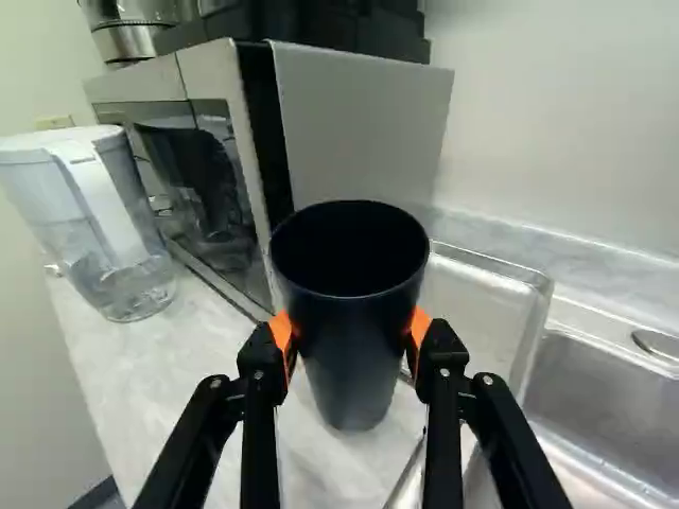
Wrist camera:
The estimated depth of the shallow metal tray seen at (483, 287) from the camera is 459 millimeters.
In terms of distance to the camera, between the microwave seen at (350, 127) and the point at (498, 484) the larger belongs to the microwave seen at (350, 127).
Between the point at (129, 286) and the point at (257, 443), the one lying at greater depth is the point at (129, 286).
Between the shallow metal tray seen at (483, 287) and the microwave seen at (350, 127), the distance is 363 millimeters.
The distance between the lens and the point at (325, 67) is 208 millimeters.
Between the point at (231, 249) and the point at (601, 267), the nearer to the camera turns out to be the point at (231, 249).
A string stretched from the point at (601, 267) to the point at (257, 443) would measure 557 millimeters.
